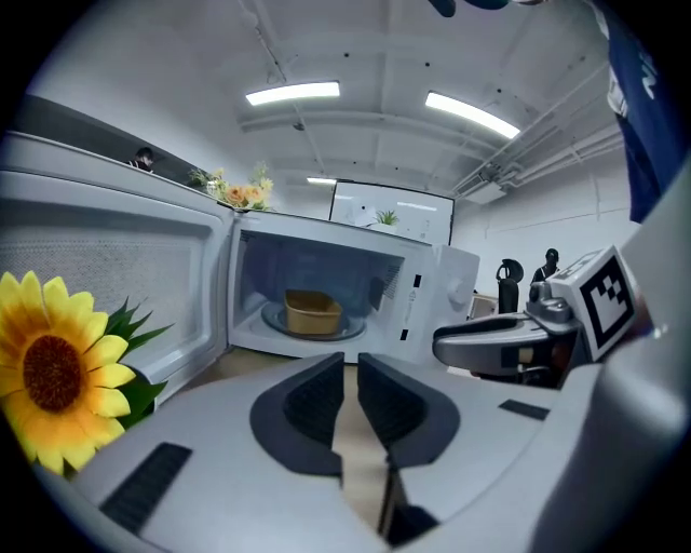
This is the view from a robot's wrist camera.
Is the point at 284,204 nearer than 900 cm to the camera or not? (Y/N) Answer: Y
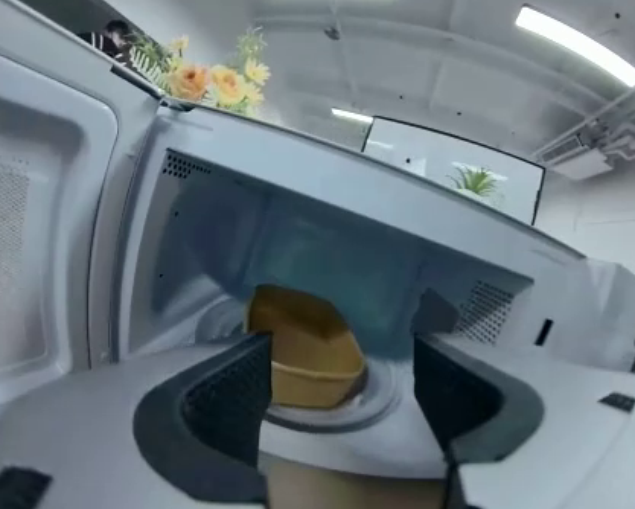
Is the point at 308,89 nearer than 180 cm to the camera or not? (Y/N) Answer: N
